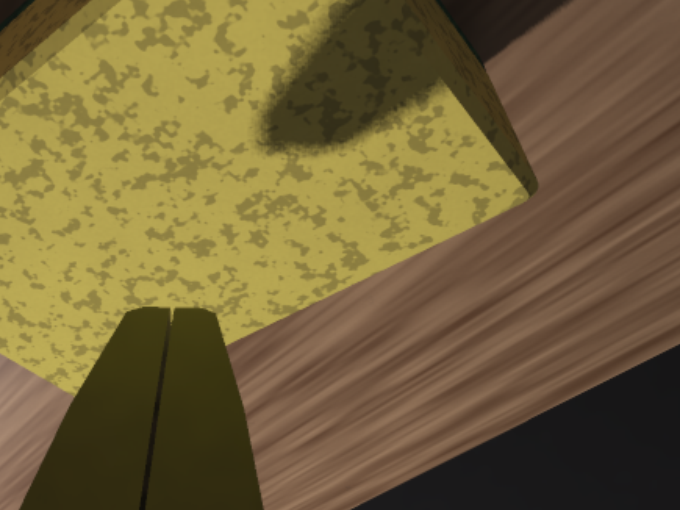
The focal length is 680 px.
- Does the surface at column 28, row 293 lie on the left-hand or right-hand side of the gripper? Answer in a sentence.
- To grasp the surface at column 28, row 293, the jaws have to slide left.
- Could you estimate how far the sponge at column 191, row 118 is from the fingertips of the gripper? Answer in a sentence.
- Right now, the sponge at column 191, row 118 is 29 mm from the gripper tips.
- Is the surface at column 239, row 89 positioned less than 79 mm from the arm's fingertips?
- yes
- how much further forward from the gripper tips to the surface at column 28, row 293
Answer in a sentence.
- Depth-wise, along the approach, the surface at column 28, row 293 lies in front of the fingers by 18 mm.
